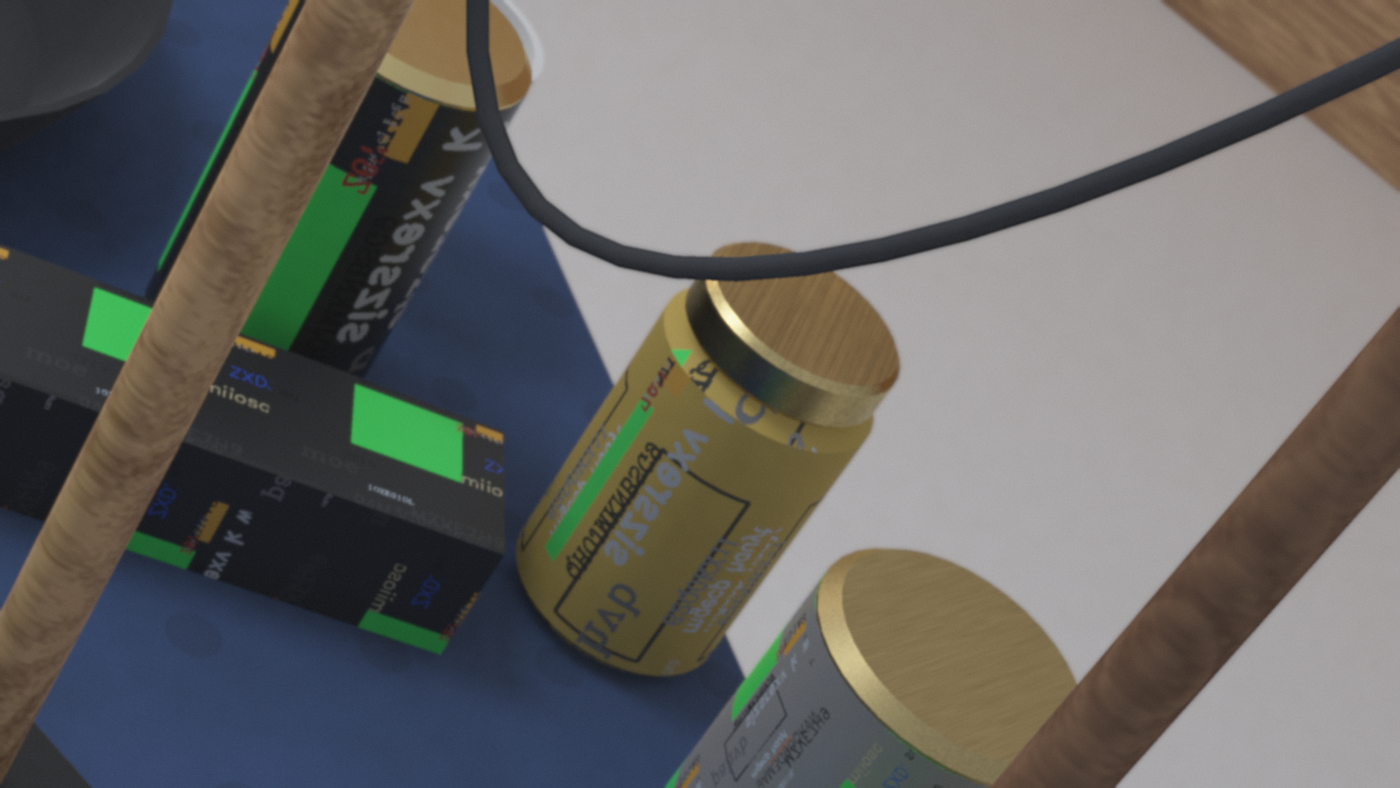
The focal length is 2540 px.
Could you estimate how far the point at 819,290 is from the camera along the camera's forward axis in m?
0.675

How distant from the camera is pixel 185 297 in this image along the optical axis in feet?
1.504

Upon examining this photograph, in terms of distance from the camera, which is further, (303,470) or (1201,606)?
(303,470)

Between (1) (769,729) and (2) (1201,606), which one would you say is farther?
(1) (769,729)

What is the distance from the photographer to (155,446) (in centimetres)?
47.8

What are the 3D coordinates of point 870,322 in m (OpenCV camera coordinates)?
(0.045, -0.019, 0.676)

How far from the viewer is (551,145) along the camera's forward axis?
86.88 inches

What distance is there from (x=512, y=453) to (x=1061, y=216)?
1.931m

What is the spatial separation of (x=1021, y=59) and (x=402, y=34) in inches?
90.56

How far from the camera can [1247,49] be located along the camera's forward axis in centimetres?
322.8

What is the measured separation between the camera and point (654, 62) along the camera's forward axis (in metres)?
2.424

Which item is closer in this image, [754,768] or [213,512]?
[754,768]

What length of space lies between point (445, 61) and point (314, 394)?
0.093 m

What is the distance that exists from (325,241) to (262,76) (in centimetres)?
4.6

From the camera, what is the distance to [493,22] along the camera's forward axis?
26.73 inches

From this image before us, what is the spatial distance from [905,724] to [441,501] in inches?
5.93

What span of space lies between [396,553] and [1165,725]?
30.8 cm

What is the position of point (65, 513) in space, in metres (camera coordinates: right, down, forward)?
(-0.123, 0.023, 0.490)

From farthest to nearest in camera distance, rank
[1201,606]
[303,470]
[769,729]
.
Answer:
[303,470]
[769,729]
[1201,606]

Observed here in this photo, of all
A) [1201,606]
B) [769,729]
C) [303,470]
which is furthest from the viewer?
[303,470]

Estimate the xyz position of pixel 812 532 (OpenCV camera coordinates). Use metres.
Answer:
(0.087, 0.107, 1.962)

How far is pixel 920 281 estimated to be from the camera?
7.748 ft

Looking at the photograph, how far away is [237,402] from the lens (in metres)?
0.641
